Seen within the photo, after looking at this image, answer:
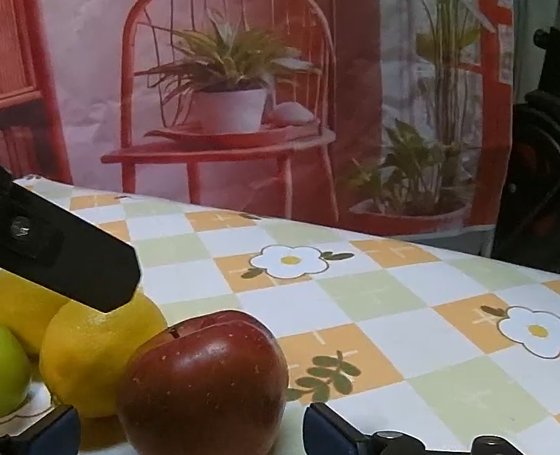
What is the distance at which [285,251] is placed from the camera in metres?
0.354

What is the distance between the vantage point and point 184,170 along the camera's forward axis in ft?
2.893

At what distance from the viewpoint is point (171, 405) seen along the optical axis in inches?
5.15

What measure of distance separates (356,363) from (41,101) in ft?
2.459

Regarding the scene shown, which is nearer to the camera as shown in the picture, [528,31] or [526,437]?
[526,437]

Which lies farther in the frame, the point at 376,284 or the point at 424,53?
the point at 424,53

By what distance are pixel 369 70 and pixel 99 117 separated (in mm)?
546

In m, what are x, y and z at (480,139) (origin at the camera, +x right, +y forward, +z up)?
(0.495, 1.056, 0.226)

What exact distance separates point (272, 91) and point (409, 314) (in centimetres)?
69.0

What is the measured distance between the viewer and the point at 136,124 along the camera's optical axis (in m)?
0.820

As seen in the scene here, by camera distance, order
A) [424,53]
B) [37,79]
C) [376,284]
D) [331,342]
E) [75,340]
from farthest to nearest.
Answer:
[424,53] → [37,79] → [376,284] → [331,342] → [75,340]

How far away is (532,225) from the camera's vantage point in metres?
1.132

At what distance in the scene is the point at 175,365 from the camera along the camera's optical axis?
13.6cm

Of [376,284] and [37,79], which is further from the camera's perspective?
[37,79]

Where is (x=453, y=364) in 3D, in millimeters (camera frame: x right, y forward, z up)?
(94, 225, -67)

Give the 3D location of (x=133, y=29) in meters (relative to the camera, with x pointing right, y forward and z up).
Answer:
(-0.243, 0.754, 0.364)

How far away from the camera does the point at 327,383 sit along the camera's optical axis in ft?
0.699

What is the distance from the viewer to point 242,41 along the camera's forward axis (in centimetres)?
82.6

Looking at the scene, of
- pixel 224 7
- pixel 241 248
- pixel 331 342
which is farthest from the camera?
pixel 224 7

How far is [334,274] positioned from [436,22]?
847 millimetres

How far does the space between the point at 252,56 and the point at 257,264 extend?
62.0 centimetres

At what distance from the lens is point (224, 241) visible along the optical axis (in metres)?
0.369

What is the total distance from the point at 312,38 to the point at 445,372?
2.567 feet
